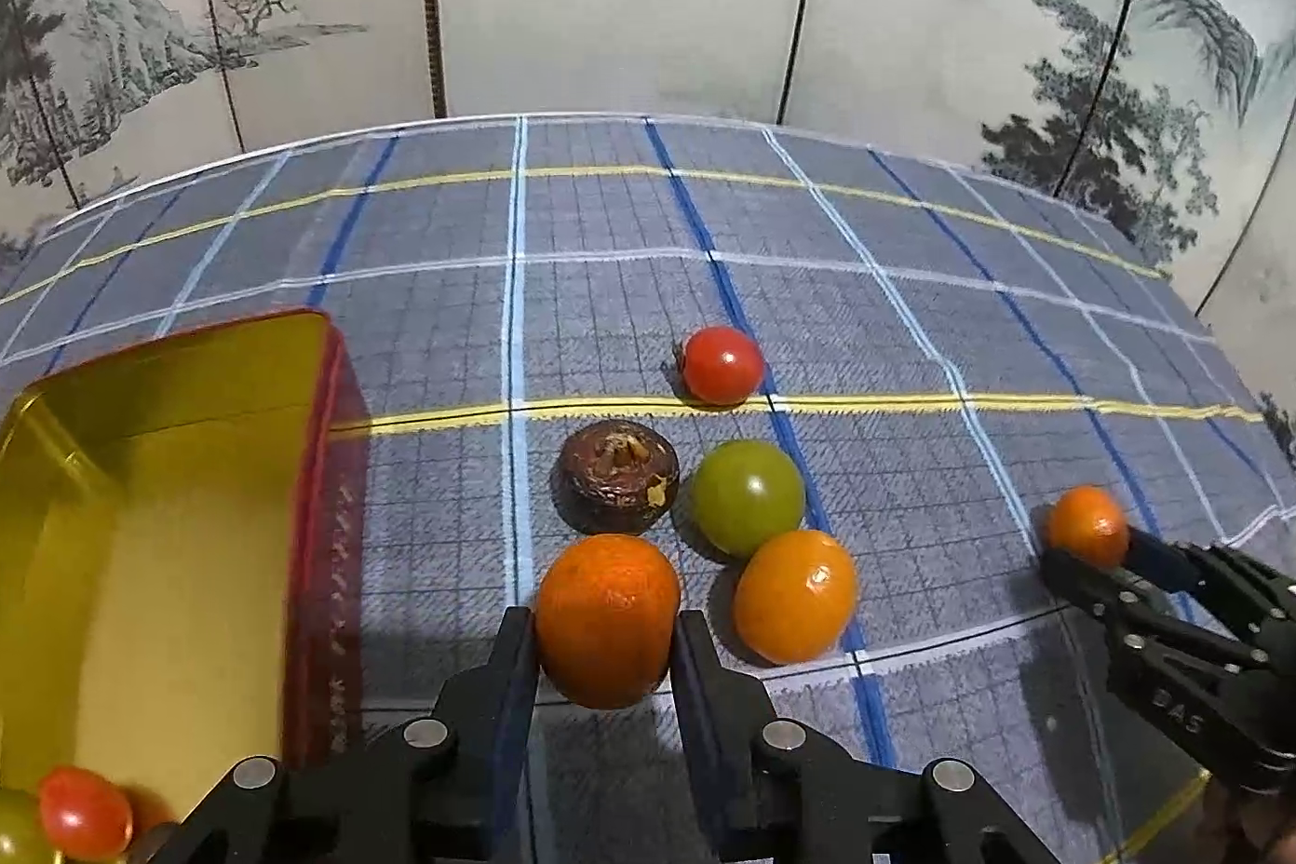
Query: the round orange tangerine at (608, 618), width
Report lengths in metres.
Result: 0.028 metres.
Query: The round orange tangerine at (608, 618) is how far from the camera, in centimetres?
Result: 10.7 centimetres.
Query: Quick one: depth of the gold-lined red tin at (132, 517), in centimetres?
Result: 17.6 centimetres.
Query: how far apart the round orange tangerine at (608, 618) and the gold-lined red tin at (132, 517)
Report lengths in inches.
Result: 8.1 inches.
